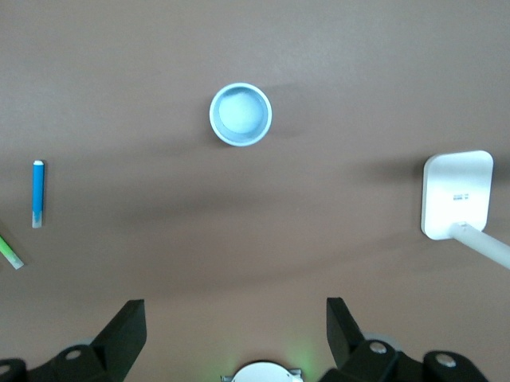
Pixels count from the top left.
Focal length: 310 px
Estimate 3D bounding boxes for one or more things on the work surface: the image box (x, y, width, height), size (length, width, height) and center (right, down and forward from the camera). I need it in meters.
- light blue bowl: [210, 83, 63, 63], [0.091, 0.089, 0.083], [-0.021, -0.124, 0.497] m
- blue marker: [32, 160, 13, 68], [0.136, 0.019, 0.016], [-0.405, 0.008, 0.575] m

